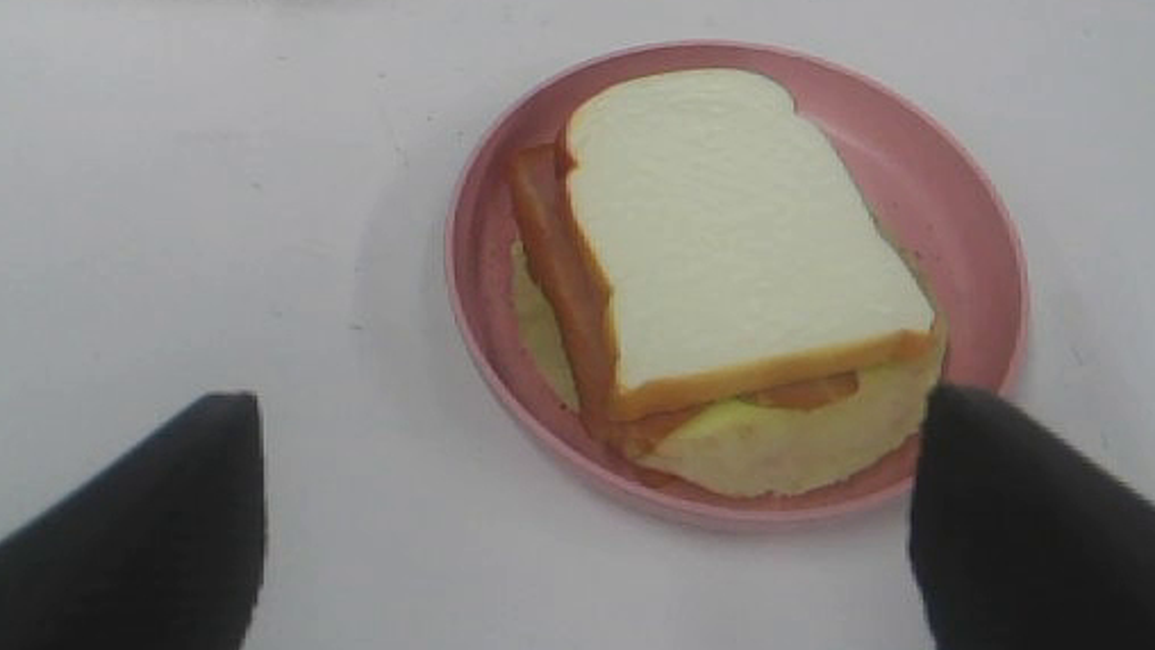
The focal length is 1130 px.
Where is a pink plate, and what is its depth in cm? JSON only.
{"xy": [942, 210], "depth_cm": 44.1}
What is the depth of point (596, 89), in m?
0.462
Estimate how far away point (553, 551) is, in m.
0.360
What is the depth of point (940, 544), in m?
0.114
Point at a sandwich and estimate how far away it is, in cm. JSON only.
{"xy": [751, 344], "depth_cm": 35.7}
